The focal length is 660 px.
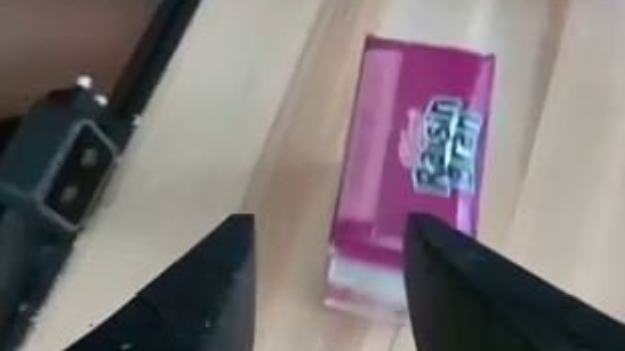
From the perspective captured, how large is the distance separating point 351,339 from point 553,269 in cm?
9.6

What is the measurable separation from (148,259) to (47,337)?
0.056 metres

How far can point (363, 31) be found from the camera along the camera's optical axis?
344mm

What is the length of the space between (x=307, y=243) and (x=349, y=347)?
0.050 m

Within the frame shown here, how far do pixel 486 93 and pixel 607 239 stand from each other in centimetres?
14.7

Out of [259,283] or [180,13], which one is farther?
[180,13]

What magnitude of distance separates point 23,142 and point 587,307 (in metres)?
0.246

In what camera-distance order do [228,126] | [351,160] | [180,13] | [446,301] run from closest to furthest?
[446,301] → [351,160] → [228,126] → [180,13]

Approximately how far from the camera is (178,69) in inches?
13.25

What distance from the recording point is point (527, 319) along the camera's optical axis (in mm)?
71

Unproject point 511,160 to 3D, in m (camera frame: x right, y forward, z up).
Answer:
(0.095, 0.319, 0.008)

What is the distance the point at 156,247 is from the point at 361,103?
0.493ft

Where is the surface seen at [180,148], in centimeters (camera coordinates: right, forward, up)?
(-6.6, 32.2, 1.4)

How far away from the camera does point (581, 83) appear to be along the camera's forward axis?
1.093 feet

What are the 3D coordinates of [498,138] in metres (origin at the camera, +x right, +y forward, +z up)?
(0.090, 0.323, 0.019)

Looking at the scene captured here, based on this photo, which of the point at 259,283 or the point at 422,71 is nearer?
the point at 422,71

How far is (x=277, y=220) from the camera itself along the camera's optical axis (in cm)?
30.9

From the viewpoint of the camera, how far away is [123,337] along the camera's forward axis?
65 mm

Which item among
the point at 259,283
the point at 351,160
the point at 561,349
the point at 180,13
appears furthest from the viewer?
the point at 180,13

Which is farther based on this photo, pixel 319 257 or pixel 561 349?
pixel 319 257

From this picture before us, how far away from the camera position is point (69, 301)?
0.974ft

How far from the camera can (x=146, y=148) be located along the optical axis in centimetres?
32.2

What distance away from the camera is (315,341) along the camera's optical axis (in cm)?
29.1
